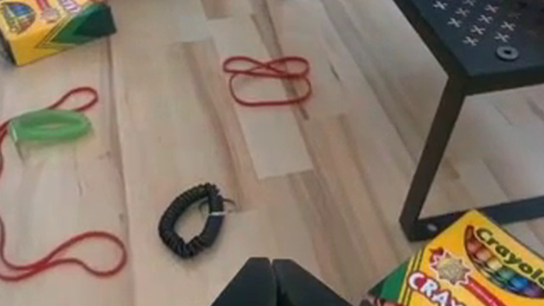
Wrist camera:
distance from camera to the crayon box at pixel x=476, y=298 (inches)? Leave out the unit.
11.6
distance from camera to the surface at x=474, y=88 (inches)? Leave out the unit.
10.0
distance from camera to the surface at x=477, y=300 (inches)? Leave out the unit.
11.5
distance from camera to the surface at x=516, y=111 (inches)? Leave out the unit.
17.3
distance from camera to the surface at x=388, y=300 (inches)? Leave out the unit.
11.4
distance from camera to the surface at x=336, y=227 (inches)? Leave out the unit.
14.0
